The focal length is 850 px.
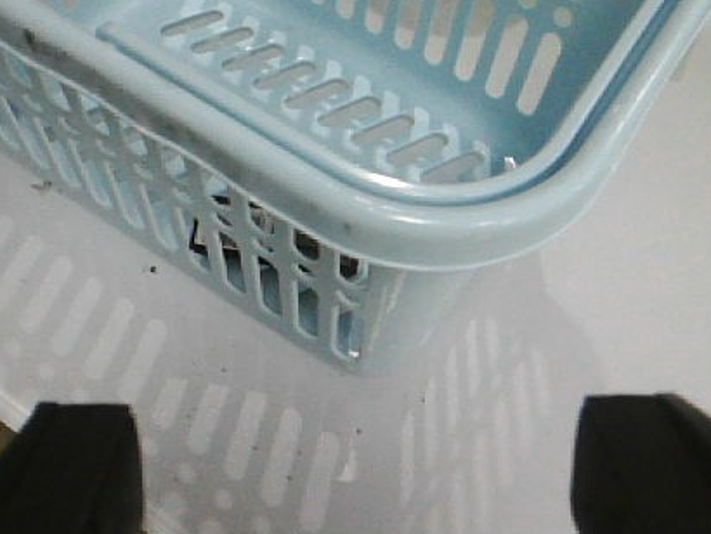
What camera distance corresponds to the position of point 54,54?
0.24m

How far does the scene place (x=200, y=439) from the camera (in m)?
0.38

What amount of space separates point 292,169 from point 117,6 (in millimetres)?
311

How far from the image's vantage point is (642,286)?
434mm

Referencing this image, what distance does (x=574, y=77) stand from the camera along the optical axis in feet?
1.31

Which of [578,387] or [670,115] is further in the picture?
[670,115]

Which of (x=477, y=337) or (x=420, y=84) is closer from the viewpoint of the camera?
(x=477, y=337)

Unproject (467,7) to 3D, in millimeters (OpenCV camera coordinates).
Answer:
(55, -127, 416)

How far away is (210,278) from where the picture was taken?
393 mm

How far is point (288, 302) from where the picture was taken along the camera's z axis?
1.167 feet

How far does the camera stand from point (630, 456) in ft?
0.31

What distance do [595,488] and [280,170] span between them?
0.14 metres

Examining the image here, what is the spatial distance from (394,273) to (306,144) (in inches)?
2.80

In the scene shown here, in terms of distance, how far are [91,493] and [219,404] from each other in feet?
0.98

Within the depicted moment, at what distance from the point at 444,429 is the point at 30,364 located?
0.19 meters

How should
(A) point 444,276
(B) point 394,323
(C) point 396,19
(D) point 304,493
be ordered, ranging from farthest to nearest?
1. (C) point 396,19
2. (D) point 304,493
3. (B) point 394,323
4. (A) point 444,276

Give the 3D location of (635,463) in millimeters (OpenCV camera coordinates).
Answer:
(30, 21, 95)

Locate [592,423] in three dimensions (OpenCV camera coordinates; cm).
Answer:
(2.8, 1.9, 10.4)

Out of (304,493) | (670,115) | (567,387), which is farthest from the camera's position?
(670,115)

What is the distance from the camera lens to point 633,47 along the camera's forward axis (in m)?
0.26

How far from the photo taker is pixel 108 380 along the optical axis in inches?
15.13

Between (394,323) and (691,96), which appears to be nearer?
(394,323)

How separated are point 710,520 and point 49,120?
0.32 meters
